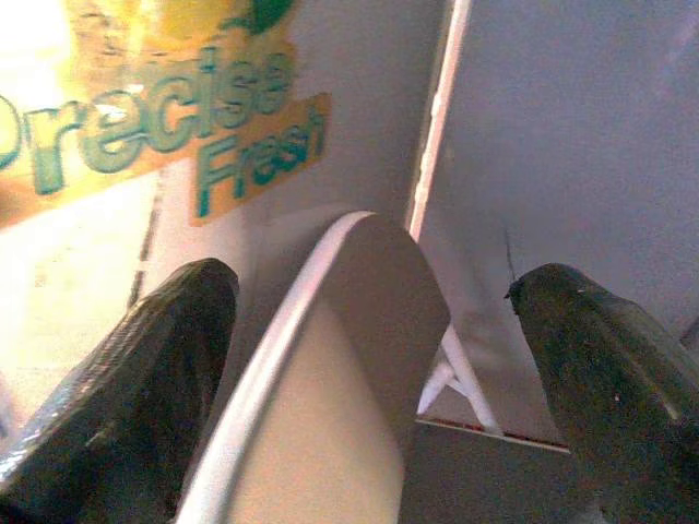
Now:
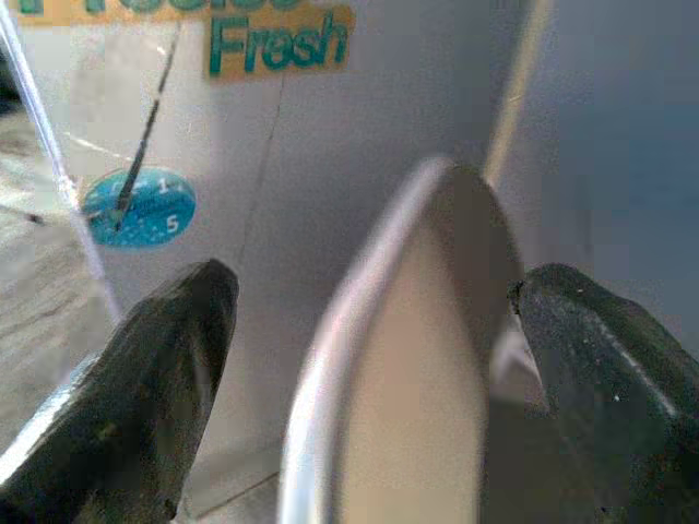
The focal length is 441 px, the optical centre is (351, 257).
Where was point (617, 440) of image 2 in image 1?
on the gripper
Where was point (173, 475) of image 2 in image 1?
on the gripper
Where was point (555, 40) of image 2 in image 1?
[463, 79]
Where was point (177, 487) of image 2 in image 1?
on the gripper
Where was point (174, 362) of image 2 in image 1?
on the gripper
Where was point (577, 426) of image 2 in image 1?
on the gripper
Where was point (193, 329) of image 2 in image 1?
on the gripper
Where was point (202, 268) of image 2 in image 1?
on the gripper
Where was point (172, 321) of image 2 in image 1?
on the gripper
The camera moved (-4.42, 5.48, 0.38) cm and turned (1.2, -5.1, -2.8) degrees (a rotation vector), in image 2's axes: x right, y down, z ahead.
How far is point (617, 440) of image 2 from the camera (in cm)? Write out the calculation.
Same point in image 1: it moves with the camera, so can't triangulate
Depth by eye ≈ 6.8 cm
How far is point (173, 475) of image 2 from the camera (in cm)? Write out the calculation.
Same point in image 1: it moves with the camera, so can't triangulate
Depth by eye ≈ 6.8 cm
